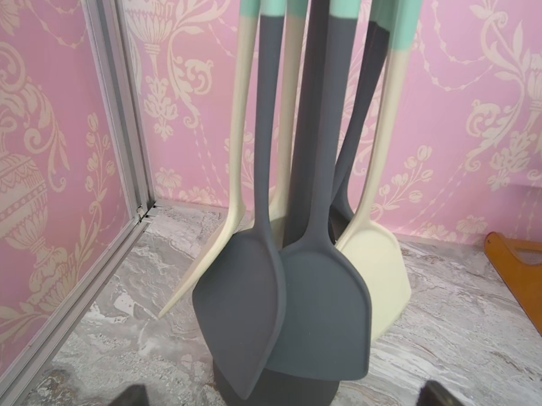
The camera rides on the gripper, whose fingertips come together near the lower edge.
gripper advance to level with the utensil at (238, 294) (mm): 108
lateral correction for the utensil at (238, 294) (mm): 32 to the left
